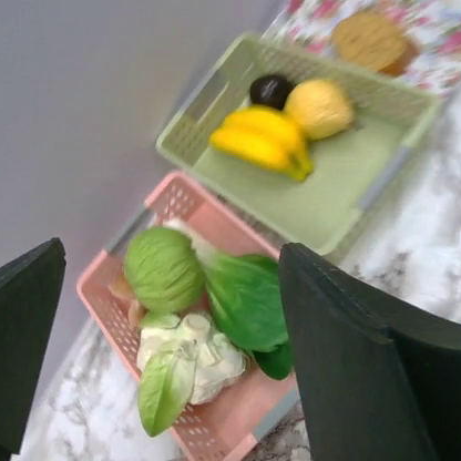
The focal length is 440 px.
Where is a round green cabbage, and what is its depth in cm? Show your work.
Location: (163, 272)
Edges: (146, 231), (180, 310)
Size in pixels = sqrt((180 - 146)^2 + (310 - 231)^2) = 86 px
True size: about 9.6 cm
Depth = focal length * true size / size in pixels = 440 * 9.6 / 86 = 49.1 cm
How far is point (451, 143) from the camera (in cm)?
49.9
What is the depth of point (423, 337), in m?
0.069
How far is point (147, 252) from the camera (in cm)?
47.7
